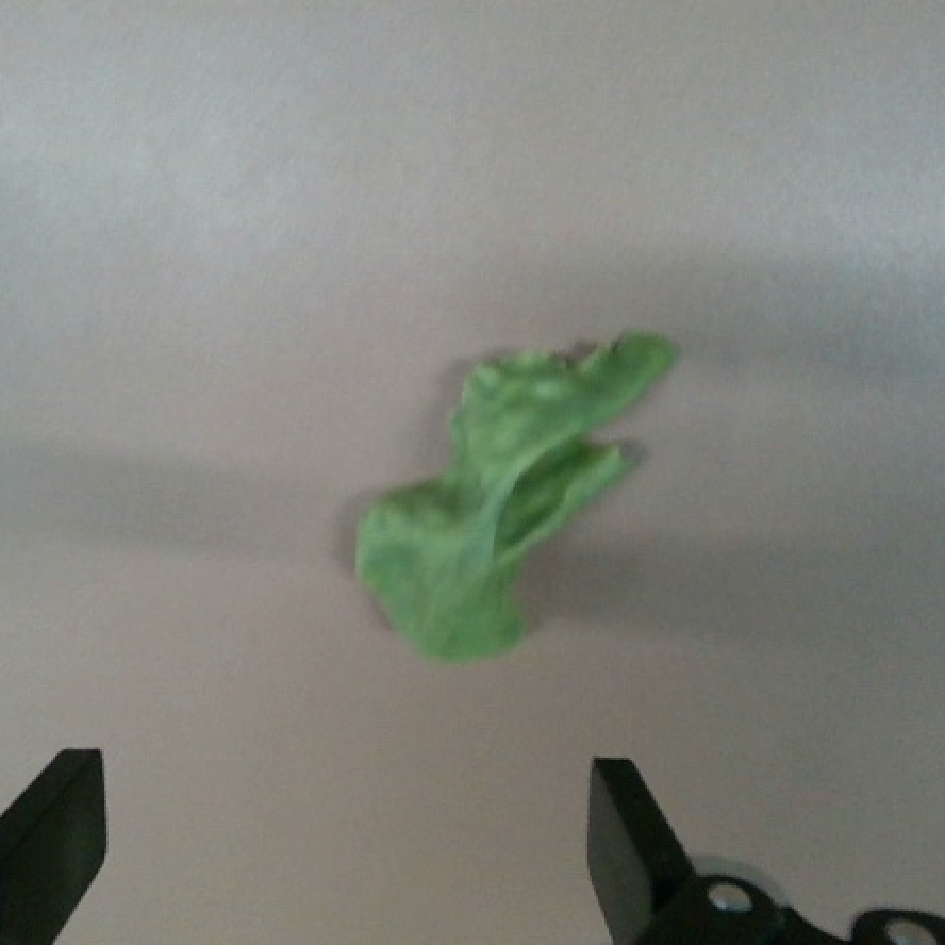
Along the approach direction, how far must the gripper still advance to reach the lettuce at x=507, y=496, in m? 0.101 meters
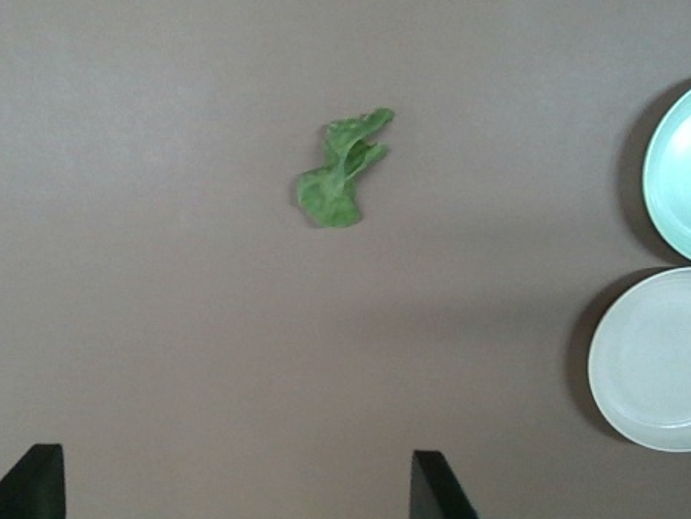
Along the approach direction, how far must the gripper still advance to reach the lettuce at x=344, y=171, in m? 0.416 meters
